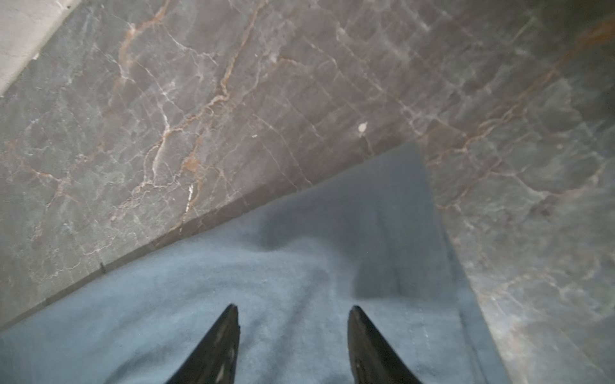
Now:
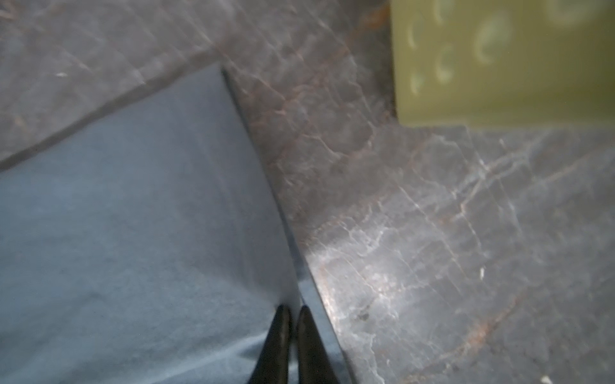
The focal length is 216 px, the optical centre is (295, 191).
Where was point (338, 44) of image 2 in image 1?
[542, 69]
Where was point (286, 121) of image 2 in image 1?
[468, 159]
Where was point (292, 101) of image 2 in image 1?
[477, 137]
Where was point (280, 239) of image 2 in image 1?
[457, 290]
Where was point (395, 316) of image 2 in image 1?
out of view
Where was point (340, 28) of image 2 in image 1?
[545, 52]
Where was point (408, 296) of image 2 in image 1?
out of view
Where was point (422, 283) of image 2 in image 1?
out of view
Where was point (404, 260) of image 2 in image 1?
out of view
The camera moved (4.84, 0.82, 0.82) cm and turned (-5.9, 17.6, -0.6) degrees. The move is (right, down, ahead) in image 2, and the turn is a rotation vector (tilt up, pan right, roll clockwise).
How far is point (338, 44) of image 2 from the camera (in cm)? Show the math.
In image 1: (542, 69)
Lens distortion: small, but non-square pixels can throw off triangulation
Depth: about 9.6 cm
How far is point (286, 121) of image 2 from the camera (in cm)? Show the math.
In image 1: (468, 159)
Lens distortion: small
Without the rotation = (468, 159) rotated by (5.9, -17.6, 0.6) degrees = (381, 144)
Parallax in x = 381 - 286 = 95 px
Pixels from centre = 381 - 295 = 86 px
Depth = (focal length * move right - pixels from centre * move ahead) / parallax = (216 * 4.84 - 86 * 0.82) / 95 = (1045.44 - 70.52) / 95 = 974.92 / 95 = 10.3 cm
